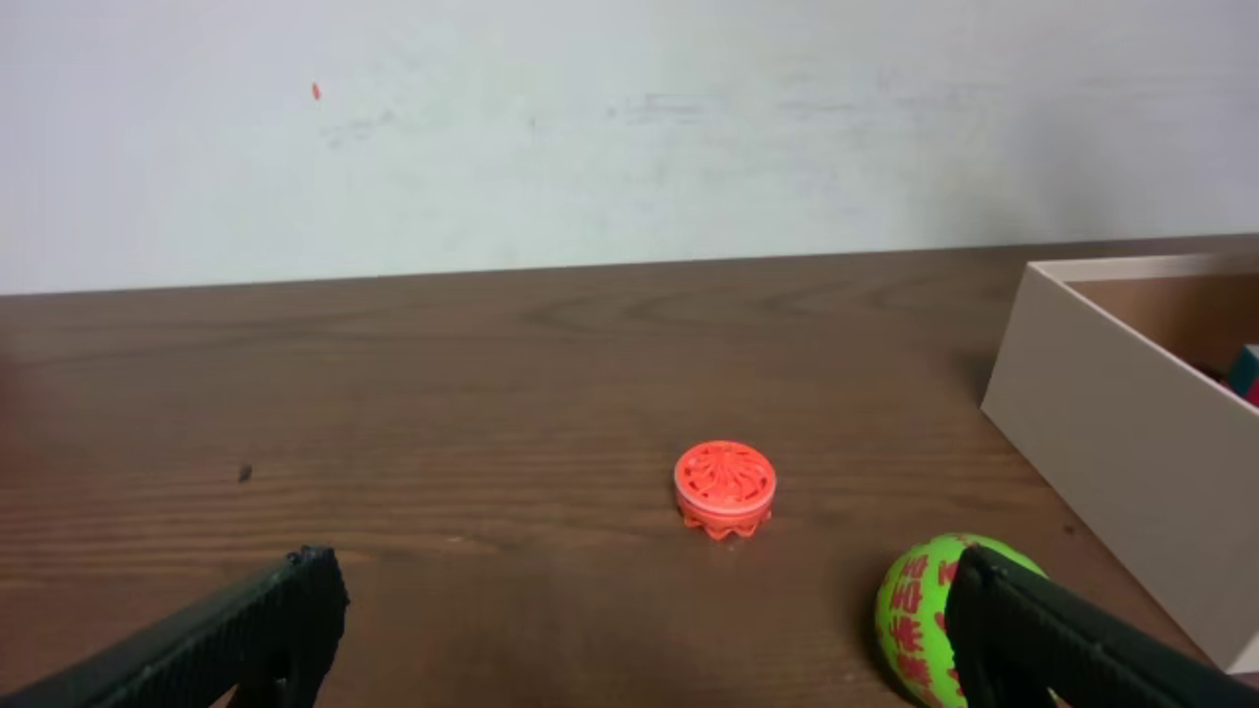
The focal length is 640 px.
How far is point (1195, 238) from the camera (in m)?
0.648
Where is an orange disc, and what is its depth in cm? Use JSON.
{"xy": [722, 472], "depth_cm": 33.3}
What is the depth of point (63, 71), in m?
0.506
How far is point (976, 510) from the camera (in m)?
0.338
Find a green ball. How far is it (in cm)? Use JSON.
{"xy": [911, 600], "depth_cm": 23.2}
